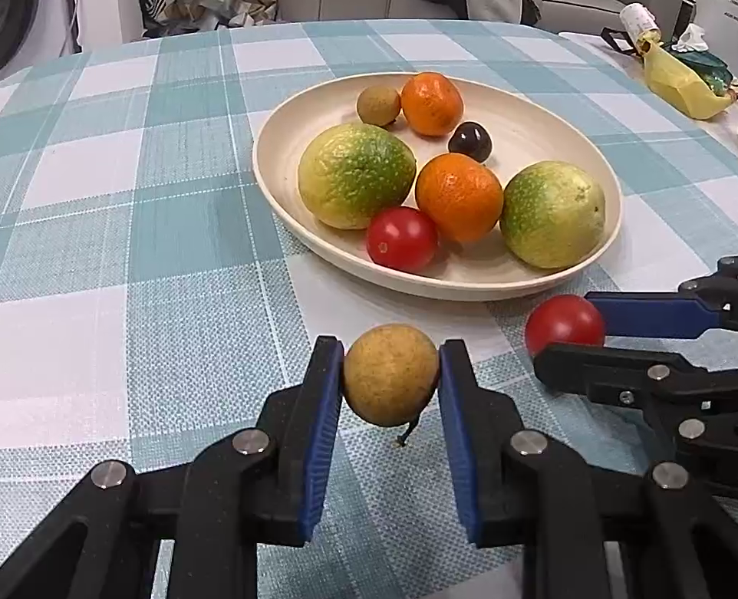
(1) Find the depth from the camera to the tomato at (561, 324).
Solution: 16.3cm
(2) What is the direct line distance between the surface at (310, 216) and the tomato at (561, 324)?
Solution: 12.6cm
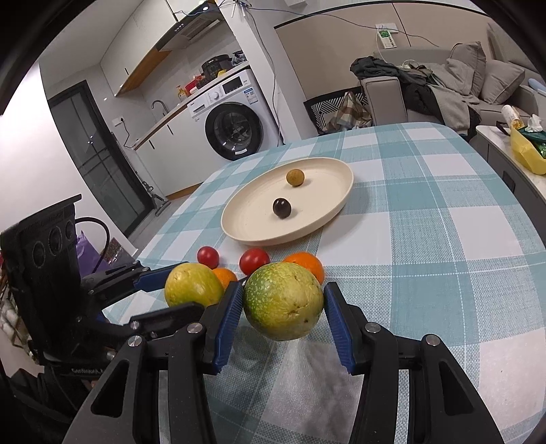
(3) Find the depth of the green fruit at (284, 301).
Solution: 9.8cm
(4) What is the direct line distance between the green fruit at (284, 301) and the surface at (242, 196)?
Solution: 27.7cm
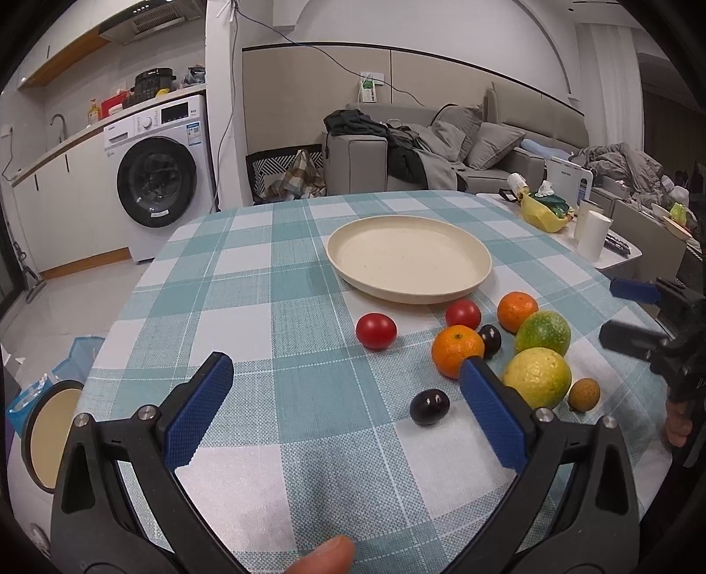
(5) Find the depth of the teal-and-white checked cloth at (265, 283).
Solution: 30.4cm
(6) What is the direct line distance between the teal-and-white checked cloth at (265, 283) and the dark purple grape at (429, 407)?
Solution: 22.4cm
